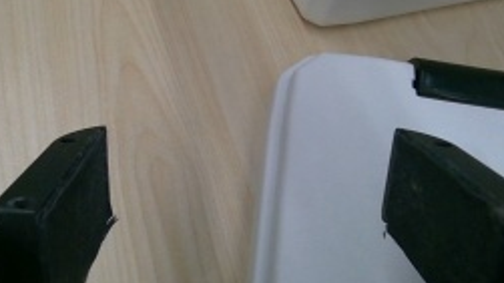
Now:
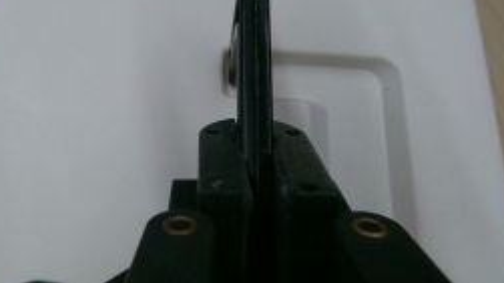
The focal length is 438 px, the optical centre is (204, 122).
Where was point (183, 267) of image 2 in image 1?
on the gripper
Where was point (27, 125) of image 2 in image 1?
out of view
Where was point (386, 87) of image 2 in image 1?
out of view
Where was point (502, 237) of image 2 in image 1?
out of view
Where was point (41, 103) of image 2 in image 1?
out of view
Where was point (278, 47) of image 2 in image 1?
out of view
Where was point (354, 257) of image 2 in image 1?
on the gripper
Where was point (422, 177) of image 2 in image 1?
out of view
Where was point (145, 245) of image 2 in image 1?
on the gripper
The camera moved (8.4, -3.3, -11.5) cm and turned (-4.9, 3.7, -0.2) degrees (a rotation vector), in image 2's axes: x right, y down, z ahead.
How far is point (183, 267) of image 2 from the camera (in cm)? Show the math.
Same point in image 1: it moves with the camera, so can't triangulate
Depth ≈ 6.0 cm
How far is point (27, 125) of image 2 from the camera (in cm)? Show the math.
Same point in image 1: out of view, so can't triangulate
Depth ≈ 11.1 cm
